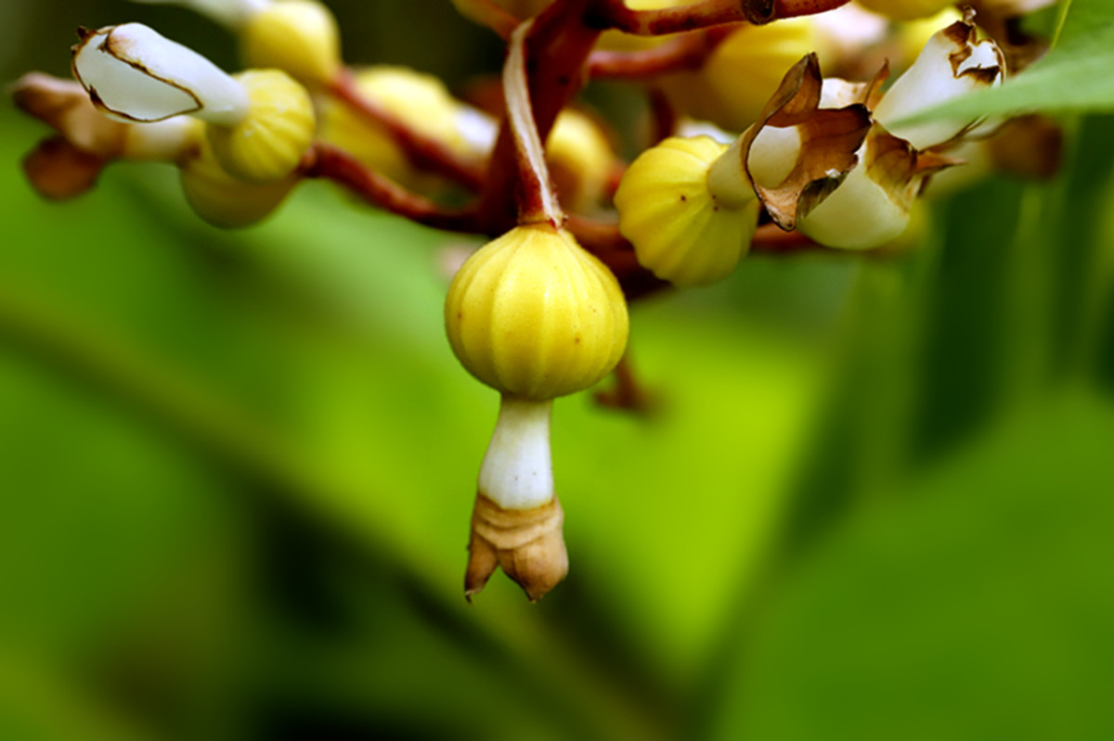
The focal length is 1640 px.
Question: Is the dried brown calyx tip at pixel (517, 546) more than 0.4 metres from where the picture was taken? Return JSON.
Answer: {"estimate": false}

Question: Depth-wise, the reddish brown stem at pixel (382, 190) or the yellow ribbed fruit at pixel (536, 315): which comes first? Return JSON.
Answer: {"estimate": "yellow ribbed fruit"}

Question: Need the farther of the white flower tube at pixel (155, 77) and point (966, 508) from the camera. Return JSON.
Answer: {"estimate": "point (966, 508)"}

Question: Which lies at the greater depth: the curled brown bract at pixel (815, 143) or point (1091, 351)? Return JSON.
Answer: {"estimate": "point (1091, 351)"}

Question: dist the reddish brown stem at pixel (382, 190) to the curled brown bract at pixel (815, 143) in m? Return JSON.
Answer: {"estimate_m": 0.064}

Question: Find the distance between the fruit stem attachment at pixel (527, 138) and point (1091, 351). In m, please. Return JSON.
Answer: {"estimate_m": 0.132}

